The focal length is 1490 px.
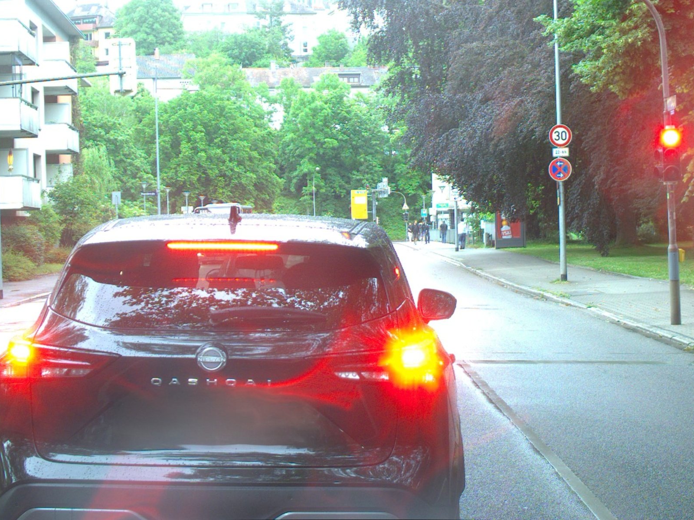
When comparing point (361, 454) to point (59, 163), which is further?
point (59, 163)

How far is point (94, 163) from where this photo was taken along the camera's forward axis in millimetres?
74978

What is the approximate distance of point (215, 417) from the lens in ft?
16.8

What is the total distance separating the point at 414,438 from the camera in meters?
5.16

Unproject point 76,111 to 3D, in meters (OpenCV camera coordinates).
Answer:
(-12.34, -6.73, 67.73)

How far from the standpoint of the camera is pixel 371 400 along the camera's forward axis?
5.09 m

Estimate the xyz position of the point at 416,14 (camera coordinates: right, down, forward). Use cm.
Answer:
(292, -1026, 6239)

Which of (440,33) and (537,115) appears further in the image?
(440,33)

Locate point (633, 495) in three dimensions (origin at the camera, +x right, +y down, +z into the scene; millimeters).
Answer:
(1702, 1391, 8847)

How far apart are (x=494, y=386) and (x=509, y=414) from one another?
2.30m

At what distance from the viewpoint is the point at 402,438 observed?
5.18 meters

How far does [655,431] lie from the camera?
11767 millimetres

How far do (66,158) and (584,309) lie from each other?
4565cm

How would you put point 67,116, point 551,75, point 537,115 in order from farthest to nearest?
point 67,116
point 537,115
point 551,75

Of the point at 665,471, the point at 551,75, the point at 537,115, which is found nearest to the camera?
the point at 665,471

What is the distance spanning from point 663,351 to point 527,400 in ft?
20.6

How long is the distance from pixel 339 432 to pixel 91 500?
878 mm

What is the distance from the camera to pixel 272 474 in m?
5.15

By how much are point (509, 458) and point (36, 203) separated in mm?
44365

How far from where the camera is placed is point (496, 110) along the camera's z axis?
5478 centimetres

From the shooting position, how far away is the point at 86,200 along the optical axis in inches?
2513

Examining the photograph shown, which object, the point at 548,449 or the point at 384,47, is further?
the point at 384,47

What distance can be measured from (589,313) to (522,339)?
6177 millimetres
